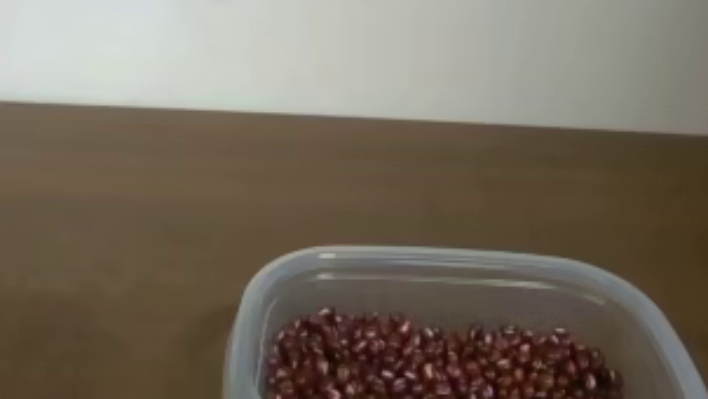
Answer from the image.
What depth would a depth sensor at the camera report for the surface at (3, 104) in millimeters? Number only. 603
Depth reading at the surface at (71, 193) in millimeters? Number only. 490
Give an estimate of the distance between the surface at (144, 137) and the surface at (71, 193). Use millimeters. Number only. 92
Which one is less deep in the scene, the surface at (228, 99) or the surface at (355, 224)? surface at (355, 224)
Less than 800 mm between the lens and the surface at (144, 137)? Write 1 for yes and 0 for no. 1
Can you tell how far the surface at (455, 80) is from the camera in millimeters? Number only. 611
